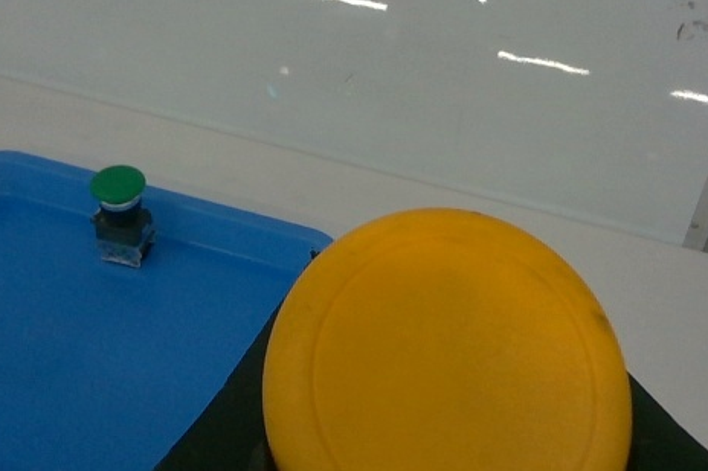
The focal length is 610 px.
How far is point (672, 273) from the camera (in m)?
0.55
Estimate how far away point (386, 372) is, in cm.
6.8
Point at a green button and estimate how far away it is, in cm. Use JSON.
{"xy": [119, 188], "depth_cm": 43.2}
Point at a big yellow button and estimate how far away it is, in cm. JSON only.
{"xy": [446, 362], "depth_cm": 6.9}
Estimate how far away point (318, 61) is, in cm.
60.9
